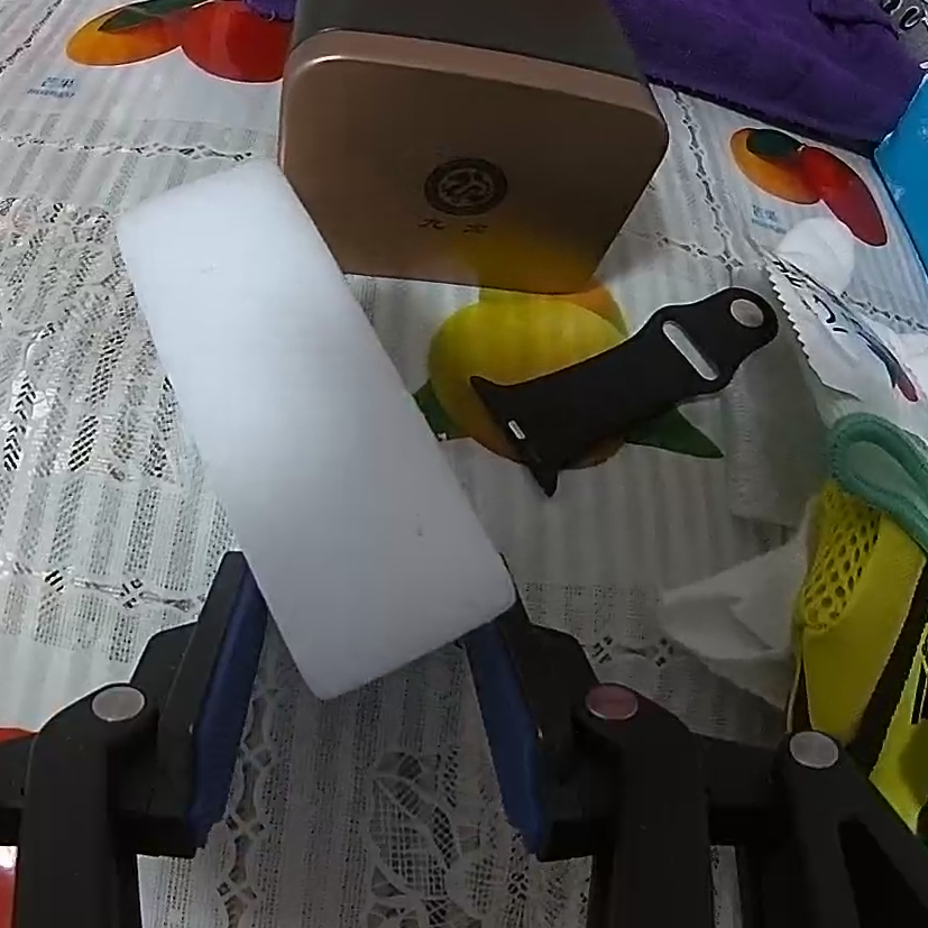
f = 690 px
how wide the white sponge block is?
29 mm
what depth is the purple towel at
214 mm
From where this photo was taken, how far away is the white sponge block?
88 mm
